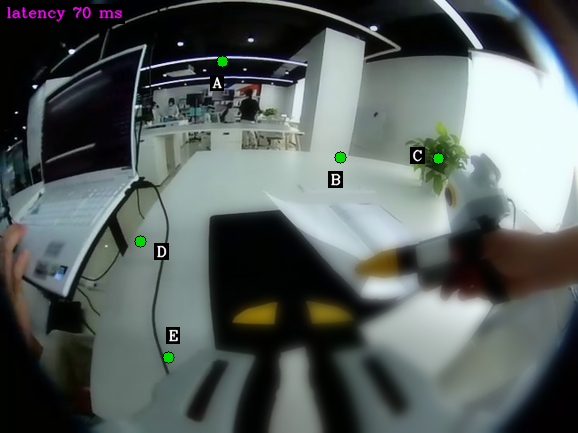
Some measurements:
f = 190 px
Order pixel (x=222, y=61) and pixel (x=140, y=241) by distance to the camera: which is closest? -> pixel (x=140, y=241)
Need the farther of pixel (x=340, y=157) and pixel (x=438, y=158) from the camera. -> pixel (x=340, y=157)
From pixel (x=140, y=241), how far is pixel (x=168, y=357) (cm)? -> 26.1
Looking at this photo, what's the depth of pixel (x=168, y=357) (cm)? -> 14.3
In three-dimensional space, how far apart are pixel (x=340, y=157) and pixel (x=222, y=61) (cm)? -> 598.9
